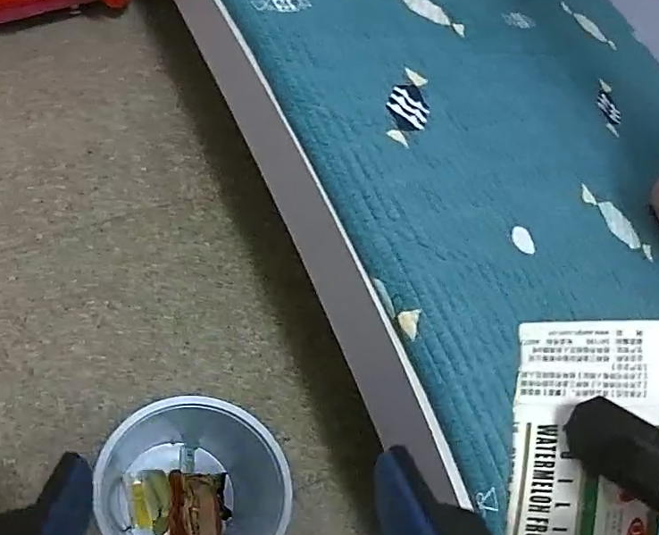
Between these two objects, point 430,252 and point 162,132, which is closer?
point 430,252

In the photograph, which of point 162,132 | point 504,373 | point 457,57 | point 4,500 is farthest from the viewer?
point 162,132

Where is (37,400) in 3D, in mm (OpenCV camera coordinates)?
(-485, 220, 808)

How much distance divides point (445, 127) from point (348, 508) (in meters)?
0.66

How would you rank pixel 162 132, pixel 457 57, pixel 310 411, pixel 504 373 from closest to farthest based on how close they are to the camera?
pixel 504 373 → pixel 457 57 → pixel 310 411 → pixel 162 132

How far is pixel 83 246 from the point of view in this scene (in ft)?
3.13

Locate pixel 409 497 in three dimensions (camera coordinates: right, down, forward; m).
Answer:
(0.017, 0.044, 0.099)

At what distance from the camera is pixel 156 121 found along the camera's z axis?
112.8cm

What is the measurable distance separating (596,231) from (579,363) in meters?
0.76

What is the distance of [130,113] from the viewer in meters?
1.12

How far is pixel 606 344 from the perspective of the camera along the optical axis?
0.15 metres

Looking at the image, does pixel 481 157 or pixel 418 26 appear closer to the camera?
pixel 481 157

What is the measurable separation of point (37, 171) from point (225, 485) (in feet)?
2.34

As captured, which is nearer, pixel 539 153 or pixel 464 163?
pixel 464 163

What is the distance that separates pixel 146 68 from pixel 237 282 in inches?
22.86

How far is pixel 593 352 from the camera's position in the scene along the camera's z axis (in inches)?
5.86

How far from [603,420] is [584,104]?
1023 millimetres

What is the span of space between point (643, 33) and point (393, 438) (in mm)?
1372

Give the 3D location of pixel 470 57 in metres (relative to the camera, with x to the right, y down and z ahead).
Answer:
(0.256, -0.367, 0.898)

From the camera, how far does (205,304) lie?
98.9cm

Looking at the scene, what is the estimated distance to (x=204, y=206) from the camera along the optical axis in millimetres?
1076

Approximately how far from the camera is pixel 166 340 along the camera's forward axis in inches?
36.79

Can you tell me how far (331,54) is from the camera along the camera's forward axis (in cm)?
77.4
